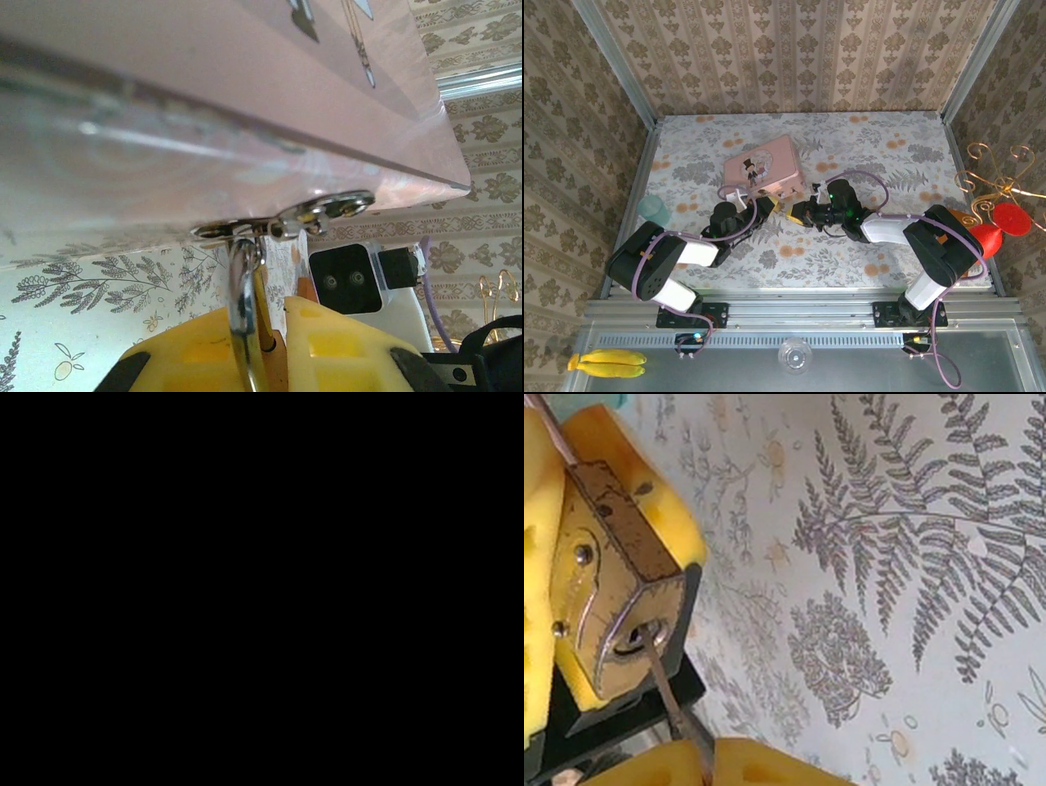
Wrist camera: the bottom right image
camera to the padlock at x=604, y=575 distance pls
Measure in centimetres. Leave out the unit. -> 9.8
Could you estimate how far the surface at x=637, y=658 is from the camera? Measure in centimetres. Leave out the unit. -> 10.9
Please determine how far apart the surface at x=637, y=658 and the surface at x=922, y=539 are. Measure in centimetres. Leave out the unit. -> 12.8
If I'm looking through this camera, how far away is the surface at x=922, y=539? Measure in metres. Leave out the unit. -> 0.217
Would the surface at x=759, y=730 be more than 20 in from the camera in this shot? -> No
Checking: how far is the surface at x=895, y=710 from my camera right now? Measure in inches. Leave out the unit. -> 10.0
